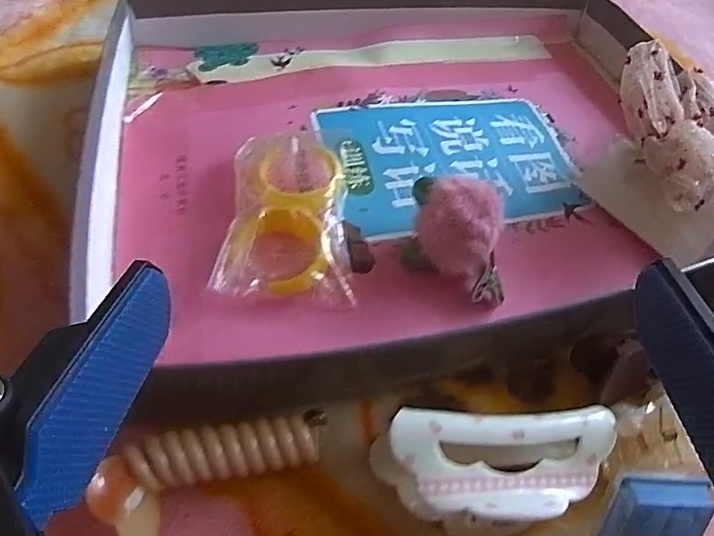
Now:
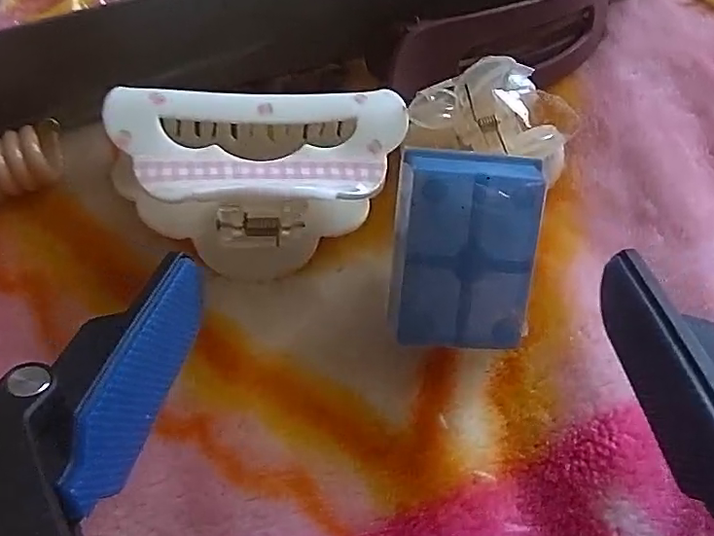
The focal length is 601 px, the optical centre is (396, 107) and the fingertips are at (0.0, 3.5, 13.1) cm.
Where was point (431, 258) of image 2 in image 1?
out of view
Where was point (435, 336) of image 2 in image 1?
out of view
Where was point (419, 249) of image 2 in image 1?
out of view
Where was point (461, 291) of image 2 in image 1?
out of view
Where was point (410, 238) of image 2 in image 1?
out of view
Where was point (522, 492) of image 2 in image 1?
out of view
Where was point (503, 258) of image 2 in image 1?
out of view
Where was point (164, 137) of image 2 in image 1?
[441, 458]
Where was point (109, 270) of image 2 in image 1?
out of view
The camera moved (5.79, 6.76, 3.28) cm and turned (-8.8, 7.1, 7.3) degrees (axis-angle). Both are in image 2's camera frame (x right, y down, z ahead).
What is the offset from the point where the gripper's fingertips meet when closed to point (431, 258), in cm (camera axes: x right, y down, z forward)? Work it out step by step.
Same point in image 1: out of view, so can't triangulate
Depth by eye ≈ 12.1 cm
Right of the camera = (x − centre x) × depth ÷ focal length = (431 − 396) × 12.1 ÷ 601 = 0.7 cm
Down from the camera = (y − centre y) × depth ÷ focal length = (258 − 107) × 12.1 ÷ 601 = 3.0 cm
Offset = (right, down, depth) − fingertips = (0.7, 3.0, 12.1) − (0.0, 3.5, 13.1) = (0.7, -0.5, -1.0) cm
Between the fingers? yes
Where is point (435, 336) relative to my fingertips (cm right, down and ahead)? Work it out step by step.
Same point in image 1: out of view, so can't triangulate
Depth by eye ≈ 12.3 cm
Right of the camera ≈ 0.8 cm
Down from the camera ≈ 4.9 cm
Offset = (right, down, depth) − fingertips = (0.8, 4.9, 12.3) − (0.0, 3.5, 13.1) = (0.8, 1.4, -0.8) cm
Between the fingers? maybe
